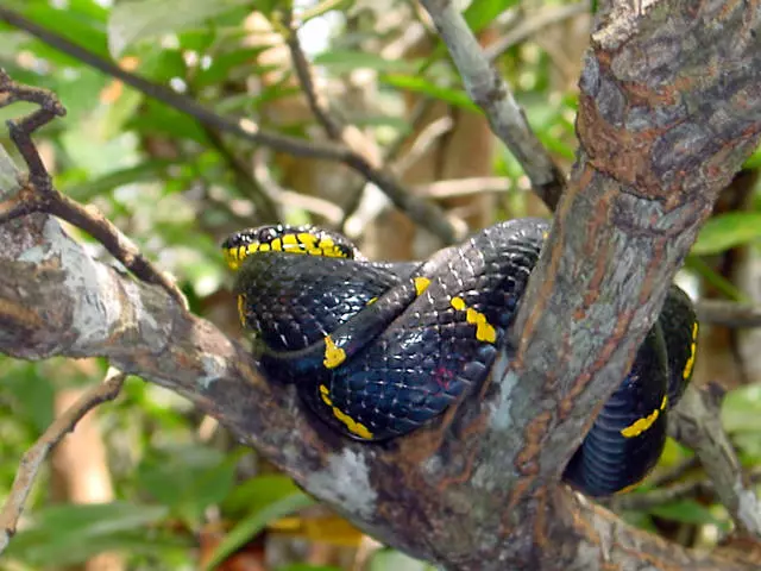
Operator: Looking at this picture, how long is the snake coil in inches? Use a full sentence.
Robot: The real-world length of the snake coil comes to approximately 6.3 in.
